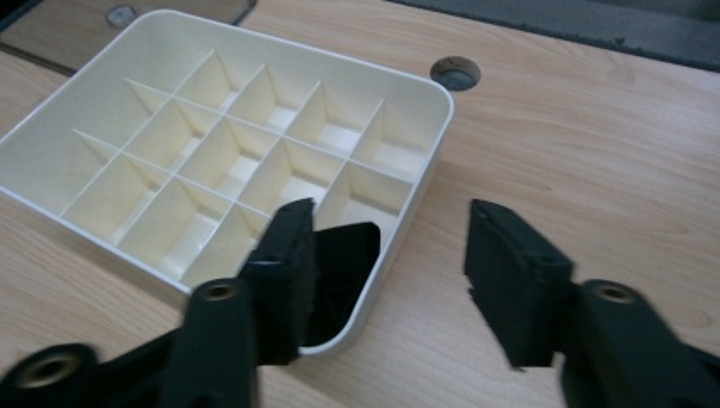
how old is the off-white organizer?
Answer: i can't tell its age from the photo.
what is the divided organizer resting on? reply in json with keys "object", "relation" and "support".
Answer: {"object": "divided organizer", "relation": "on", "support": "wood-grain table"}
I need the actual distance from point (230, 79) to the white divided tray located at (430, 96), not the on-screen one. I need it in centimetres.
Answer: 20.3 cm
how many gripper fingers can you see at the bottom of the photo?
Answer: there are two gripper fingers.
How much farther into the scene does point (160, 41) lie than the white divided tray located at (430, 96), in centimetres?
Answer: 7.1 cm
Depth estimate for point (274, 182), please. I need it in centimetres.
Answer: 29.4 cm
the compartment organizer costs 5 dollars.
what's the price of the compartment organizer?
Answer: it costs 5 dollars.
